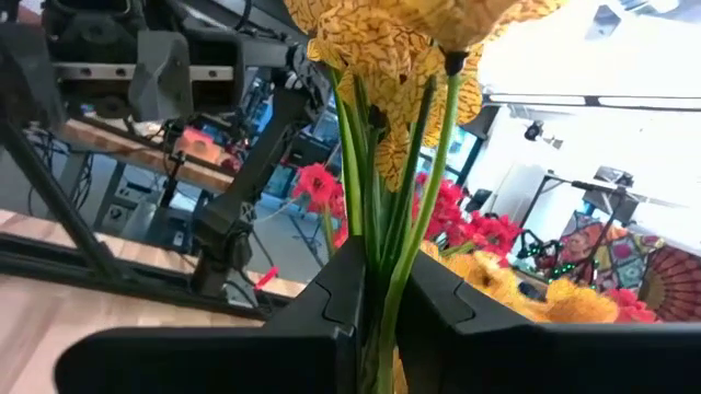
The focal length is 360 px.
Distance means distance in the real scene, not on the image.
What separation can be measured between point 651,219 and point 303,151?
373.9 cm

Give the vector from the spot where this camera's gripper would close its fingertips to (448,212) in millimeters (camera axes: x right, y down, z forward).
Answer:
(103, 4, 293)

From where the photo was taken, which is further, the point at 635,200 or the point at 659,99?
the point at 635,200

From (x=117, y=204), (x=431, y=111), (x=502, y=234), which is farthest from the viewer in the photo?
(x=117, y=204)

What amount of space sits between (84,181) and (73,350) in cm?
168.9

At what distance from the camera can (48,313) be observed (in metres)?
0.421

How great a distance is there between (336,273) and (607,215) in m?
4.582

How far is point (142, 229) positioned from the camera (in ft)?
8.078

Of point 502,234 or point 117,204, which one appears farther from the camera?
point 117,204

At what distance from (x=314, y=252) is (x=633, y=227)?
3.427m

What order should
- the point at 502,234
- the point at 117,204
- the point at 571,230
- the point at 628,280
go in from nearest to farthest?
the point at 502,234
the point at 117,204
the point at 628,280
the point at 571,230

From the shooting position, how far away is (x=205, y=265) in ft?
1.837

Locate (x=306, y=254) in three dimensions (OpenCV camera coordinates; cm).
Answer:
(-44.0, 64.0, 370.6)

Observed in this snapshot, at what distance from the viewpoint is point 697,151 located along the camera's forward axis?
3282 millimetres

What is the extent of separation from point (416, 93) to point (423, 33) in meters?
0.014

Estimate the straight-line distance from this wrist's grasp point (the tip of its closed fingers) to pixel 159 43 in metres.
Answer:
0.210

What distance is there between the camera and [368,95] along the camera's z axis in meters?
0.093

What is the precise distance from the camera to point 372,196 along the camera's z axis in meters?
0.097

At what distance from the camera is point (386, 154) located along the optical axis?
0.095 m

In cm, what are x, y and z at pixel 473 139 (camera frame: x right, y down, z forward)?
(190.7, -81.3, 540.5)

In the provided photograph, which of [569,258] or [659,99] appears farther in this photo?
[569,258]

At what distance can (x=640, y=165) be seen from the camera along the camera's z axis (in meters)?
3.713

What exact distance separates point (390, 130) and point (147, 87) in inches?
7.04

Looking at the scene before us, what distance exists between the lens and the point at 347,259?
8.6 centimetres

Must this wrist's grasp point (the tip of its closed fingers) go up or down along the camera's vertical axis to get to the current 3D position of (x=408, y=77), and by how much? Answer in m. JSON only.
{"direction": "up", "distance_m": 0.048}

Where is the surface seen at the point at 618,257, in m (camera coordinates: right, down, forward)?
(2.692, 0.648, 3.508)

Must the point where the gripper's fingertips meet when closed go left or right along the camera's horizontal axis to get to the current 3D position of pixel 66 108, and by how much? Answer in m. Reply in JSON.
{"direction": "left", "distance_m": 0.188}
